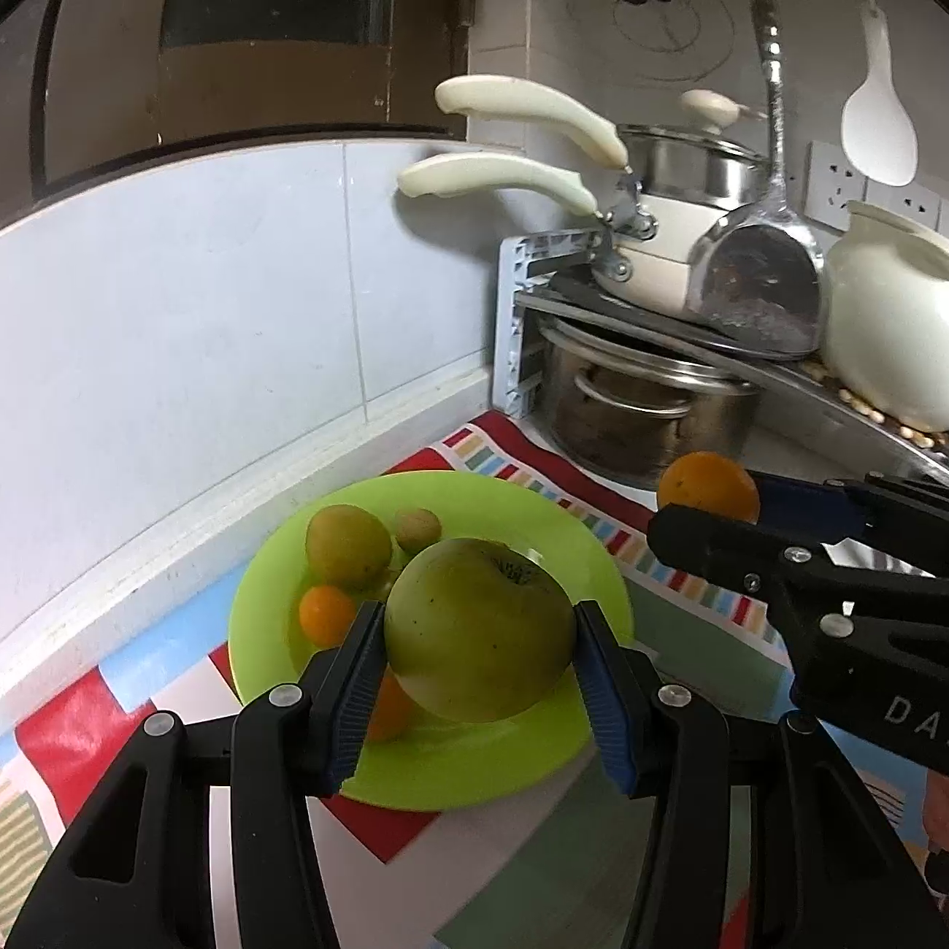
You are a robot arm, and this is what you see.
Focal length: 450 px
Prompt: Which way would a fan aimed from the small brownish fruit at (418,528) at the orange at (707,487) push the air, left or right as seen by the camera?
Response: Right.

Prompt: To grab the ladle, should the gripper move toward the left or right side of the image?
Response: Right.

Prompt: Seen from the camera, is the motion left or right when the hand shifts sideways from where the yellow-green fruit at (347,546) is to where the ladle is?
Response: Right.

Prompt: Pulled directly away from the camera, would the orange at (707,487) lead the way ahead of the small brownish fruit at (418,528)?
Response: No.

